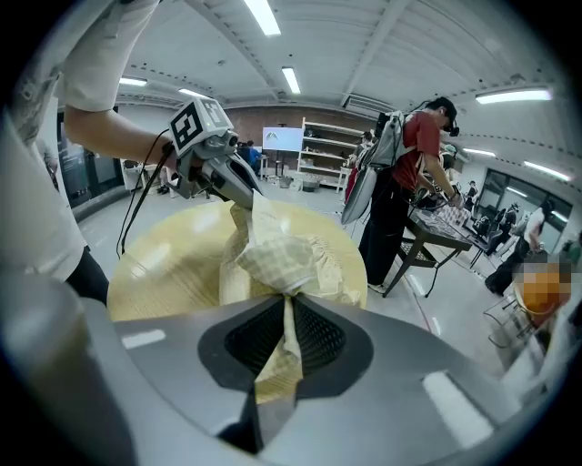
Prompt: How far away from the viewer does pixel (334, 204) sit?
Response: 3.1 metres

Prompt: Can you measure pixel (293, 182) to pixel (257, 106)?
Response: 3.1 metres

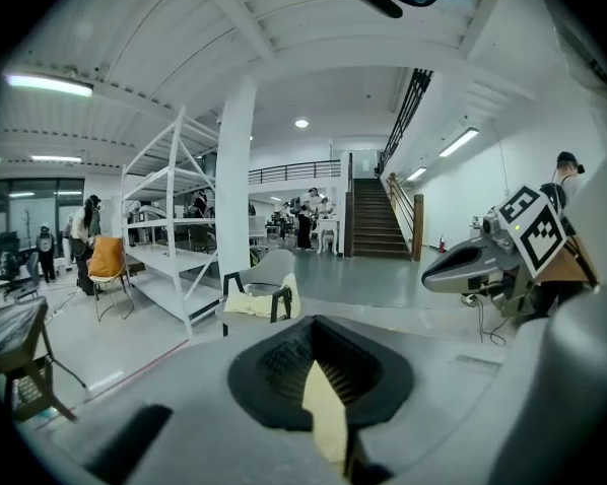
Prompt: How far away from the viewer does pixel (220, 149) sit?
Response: 1.3 metres

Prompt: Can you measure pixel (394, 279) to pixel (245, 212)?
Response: 2.1 metres

